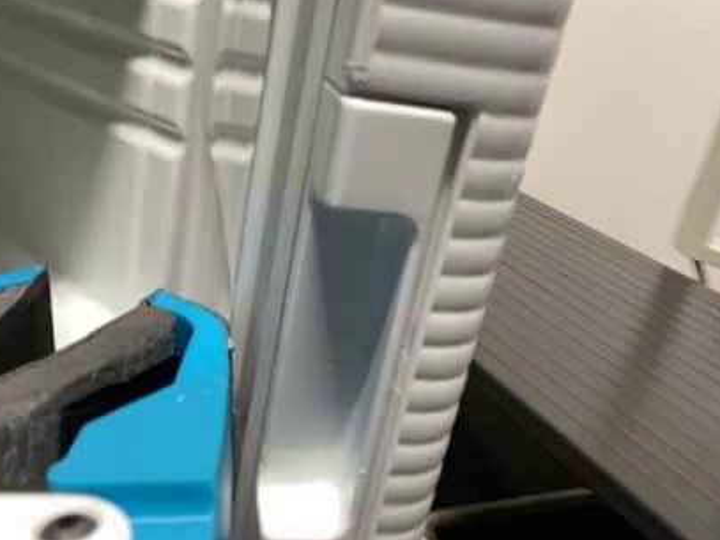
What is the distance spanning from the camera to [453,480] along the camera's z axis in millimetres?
502

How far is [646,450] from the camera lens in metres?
0.361

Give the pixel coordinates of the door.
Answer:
(483, 0)

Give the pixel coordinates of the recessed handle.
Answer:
(349, 335)

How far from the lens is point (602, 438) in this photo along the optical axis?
36.2 cm

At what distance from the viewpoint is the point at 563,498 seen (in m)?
0.482
